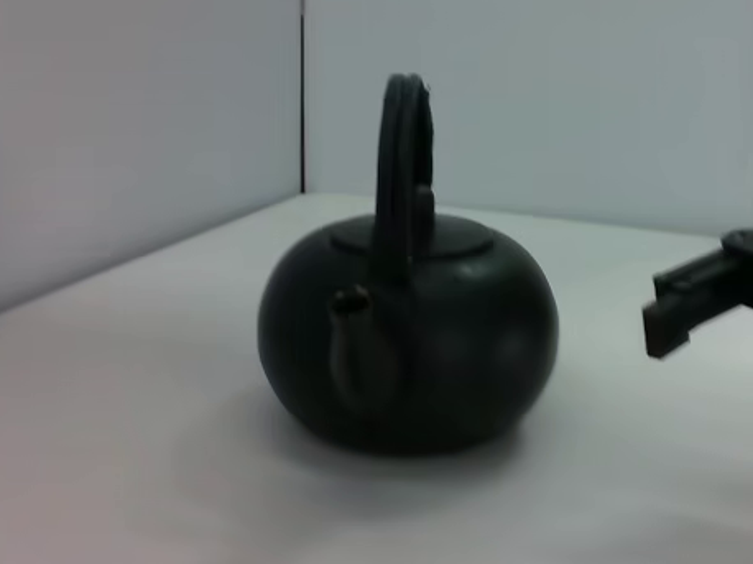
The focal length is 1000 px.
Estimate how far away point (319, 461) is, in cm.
42.2
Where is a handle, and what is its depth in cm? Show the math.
Pixel: (403, 224)
Edges: (398, 281), (415, 76)
Apparent size = √((415 - 398)² + (281 - 76)²) = 206 px
Physical size ≈ 8.5 cm
Depth = focal length · physical size / apparent size = 1000 · 8.5 / 206 = 41.3 cm
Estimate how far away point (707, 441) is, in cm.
44.6
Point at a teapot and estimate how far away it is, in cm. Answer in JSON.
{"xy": [408, 328], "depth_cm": 39.1}
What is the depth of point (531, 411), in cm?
47.2
